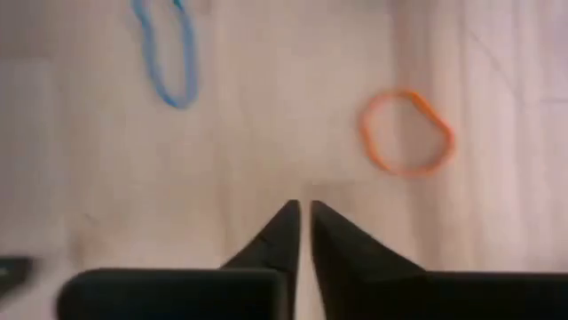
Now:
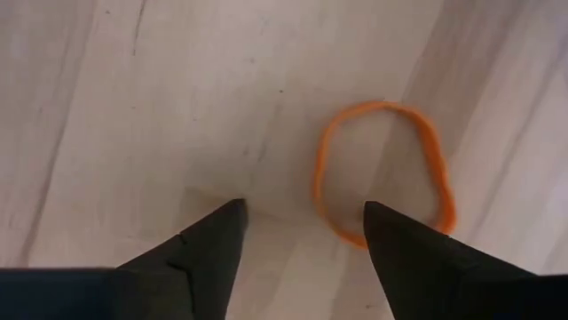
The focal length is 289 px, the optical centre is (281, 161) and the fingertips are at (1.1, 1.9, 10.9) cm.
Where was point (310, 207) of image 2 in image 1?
[372, 165]
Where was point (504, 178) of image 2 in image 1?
[468, 103]
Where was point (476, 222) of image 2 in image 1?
[466, 135]
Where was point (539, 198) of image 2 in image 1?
[492, 108]
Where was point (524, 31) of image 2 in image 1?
[437, 22]
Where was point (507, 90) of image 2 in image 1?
[444, 56]
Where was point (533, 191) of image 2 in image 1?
[487, 105]
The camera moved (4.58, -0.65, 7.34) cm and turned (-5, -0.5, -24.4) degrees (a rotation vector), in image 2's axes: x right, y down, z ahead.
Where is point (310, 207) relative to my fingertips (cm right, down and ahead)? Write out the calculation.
Match in image 1: (372, 165)
Lens distortion: small
With the camera's turn undone = (372, 165) rotated by (5, 0.5, 24.4) degrees = (370, 178)
Disparity in x = 370 - 310 = 60 px
Pixels from centre = 370 - 281 = 89 px
Depth = (focal length * move right - pixels from centre * move ahead) / disparity = (289 * 4.58 - 89 * 7.34) / 60 = (1323.62 - 653.26) / 60 = 670.36 / 60 = 11.2 cm
Right of the camera = (x - centre x) * depth / focal length = (310 - 281) * 11.2 / 289 = 1.1 cm
Down from the camera = (y - centre y) * depth / focal length = (207 - 161) * 11.2 / 289 = 1.8 cm
Offset = (right, down, depth) - fingertips = (1.1, 1.8, 11.2) - (1.1, 1.9, 10.9) = (0.0, -0.1, 0.3) cm
If I closed now, would that point be between the fingertips? yes
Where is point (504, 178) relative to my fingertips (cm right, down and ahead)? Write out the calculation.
Match in image 1: (468, 103)
Lens distortion: small, but there's too little parallax to triangulate reliably
Estimated depth ~ 11.4 cm
Right of the camera = (x - centre x) * depth / focal length = (504 - 281) * 11.4 / 289 = 8.8 cm
Down from the camera = (y - centre y) * depth / focal length = (178 - 161) * 11.4 / 289 = 0.7 cm
Offset = (right, down, depth) - fingertips = (8.8, 0.7, 11.4) - (1.1, 1.9, 10.9) = (7.7, -1.2, 0.5) cm
If I closed now, would that point be between the fingertips? no
